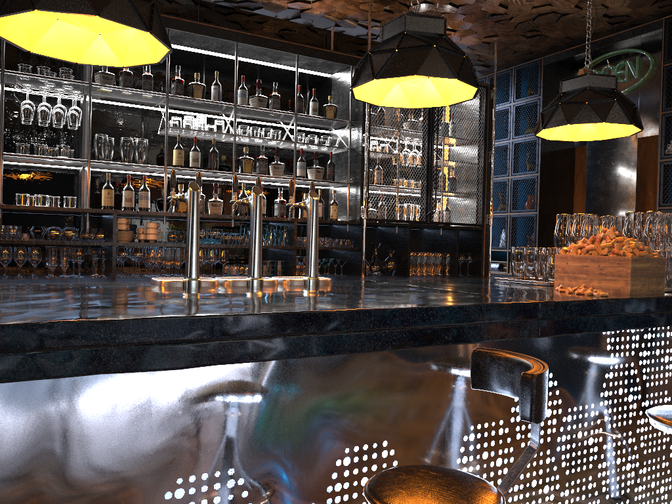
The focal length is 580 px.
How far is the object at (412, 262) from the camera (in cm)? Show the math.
Endpoints: (413, 252), (412, 275)
Real span ~ 23.0 cm
Span in the image = sqrt((413 - 412)**2 + (275 - 252)**2) = 23 px
Depth = focal length * real span / span in the image = 580 * 23.0 / 23 = 580.0 cm
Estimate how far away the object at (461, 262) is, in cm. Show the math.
Endpoints: (465, 254), (458, 274)
Real span ~ 21.6 cm
Span in the image = sqrt((465 - 458)**2 + (274 - 254)**2) = 21 px
Depth = focal length * real span / span in the image = 580 * 21.6 / 21 = 596.6 cm
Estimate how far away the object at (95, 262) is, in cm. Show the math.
Endpoints: (95, 247), (95, 277)
Real span ~ 22.8 cm
Span in the image = 277 - 247 = 30 px
Depth = focal length * real span / span in the image = 580 * 22.8 / 30 = 440.8 cm
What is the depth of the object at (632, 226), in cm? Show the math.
Endpoints: (638, 211), (635, 238)
Real span ~ 14.7 cm
Span in the image = sqrt((638 - 635)**2 + (238 - 211)**2) = 27 px
Depth = focal length * real span / span in the image = 580 * 14.7 / 27 = 315.8 cm
